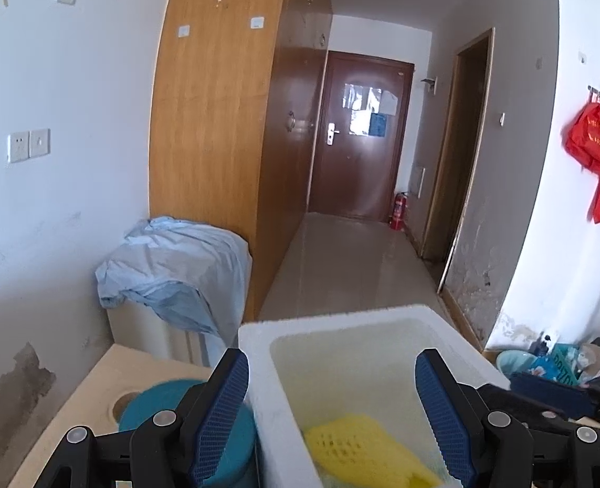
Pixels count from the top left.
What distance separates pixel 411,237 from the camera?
About 332.9 cm.
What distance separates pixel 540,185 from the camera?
About 113.8 cm.
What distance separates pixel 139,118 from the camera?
About 127.7 cm.
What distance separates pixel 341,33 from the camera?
About 321.2 cm.
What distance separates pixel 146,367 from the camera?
About 38.1 cm.
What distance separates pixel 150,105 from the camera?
About 134.3 cm.
